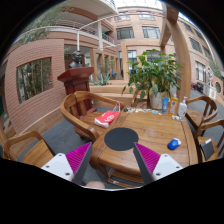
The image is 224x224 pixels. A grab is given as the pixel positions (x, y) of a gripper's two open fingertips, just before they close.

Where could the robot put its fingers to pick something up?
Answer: [[168, 141], [175, 150]]

